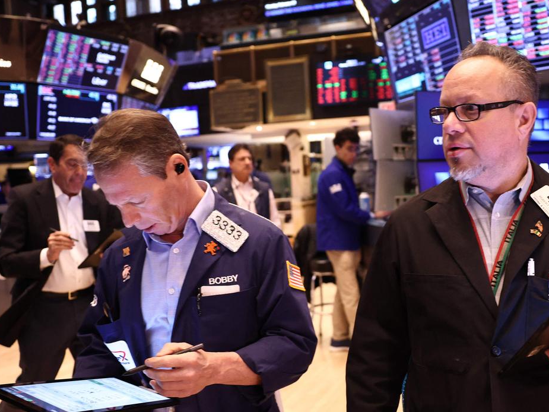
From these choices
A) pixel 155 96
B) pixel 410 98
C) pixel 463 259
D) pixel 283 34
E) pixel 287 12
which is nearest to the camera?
pixel 463 259

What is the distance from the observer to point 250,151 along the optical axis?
561cm

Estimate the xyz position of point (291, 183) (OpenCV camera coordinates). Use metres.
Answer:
(0.34, -0.47, 12.04)

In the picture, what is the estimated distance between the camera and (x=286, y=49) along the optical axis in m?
10.9

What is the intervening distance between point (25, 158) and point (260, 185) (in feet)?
23.9

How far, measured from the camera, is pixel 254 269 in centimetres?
154

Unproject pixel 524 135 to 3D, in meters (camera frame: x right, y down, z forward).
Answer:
(0.63, -0.18, 1.47)

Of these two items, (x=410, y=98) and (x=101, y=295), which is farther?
(x=410, y=98)

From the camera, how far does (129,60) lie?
290 inches

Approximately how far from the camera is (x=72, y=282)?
3012 mm

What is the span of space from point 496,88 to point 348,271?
3.86 m

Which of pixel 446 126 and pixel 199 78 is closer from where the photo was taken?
pixel 446 126

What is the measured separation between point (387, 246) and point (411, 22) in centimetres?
332

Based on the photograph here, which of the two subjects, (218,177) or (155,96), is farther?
(218,177)

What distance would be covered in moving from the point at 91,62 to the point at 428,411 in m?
6.53

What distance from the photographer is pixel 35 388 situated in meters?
1.35

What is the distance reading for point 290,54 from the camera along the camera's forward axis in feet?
35.6

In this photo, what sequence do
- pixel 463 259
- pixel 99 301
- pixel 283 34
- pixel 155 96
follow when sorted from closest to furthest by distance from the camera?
pixel 463 259 < pixel 99 301 < pixel 155 96 < pixel 283 34

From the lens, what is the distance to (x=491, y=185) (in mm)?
1463

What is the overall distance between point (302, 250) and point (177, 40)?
264 inches

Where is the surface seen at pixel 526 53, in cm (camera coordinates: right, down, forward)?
(156, -94, 364)

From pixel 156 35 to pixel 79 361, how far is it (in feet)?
33.2

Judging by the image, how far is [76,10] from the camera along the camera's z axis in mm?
22368
